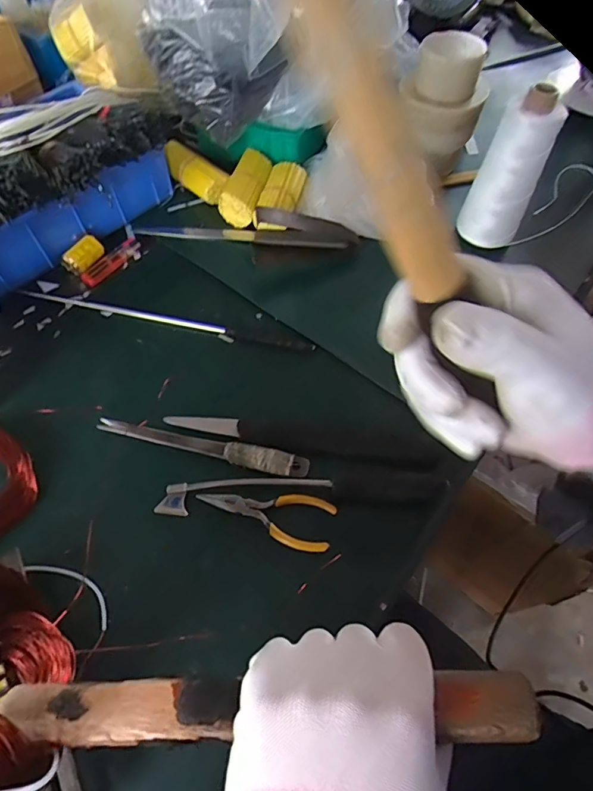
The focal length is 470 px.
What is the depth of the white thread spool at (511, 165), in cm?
50.4
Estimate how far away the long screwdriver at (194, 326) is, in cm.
52.4
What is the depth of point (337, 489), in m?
0.408
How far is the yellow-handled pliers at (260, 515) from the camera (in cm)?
41.2
